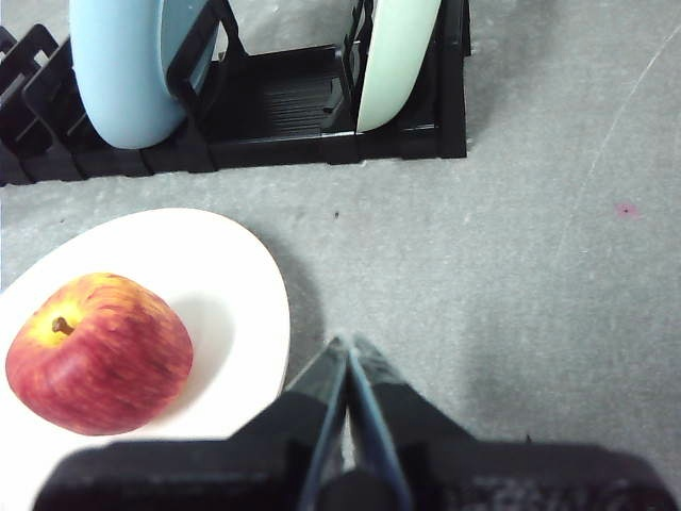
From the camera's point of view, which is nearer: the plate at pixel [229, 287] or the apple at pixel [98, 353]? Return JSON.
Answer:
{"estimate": "apple"}
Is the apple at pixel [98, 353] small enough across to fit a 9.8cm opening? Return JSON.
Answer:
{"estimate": true}
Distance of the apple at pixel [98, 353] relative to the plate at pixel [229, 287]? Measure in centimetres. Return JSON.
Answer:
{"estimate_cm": 9.2}
